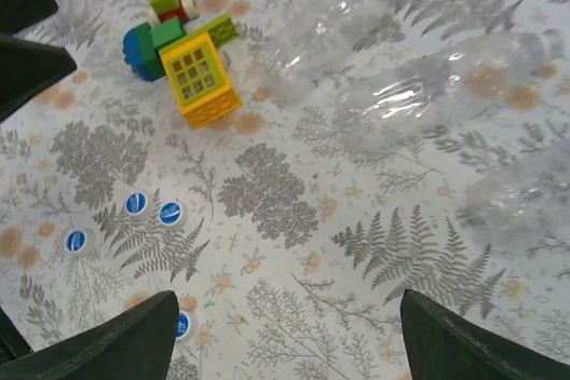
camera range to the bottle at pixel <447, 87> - 17.0 inches
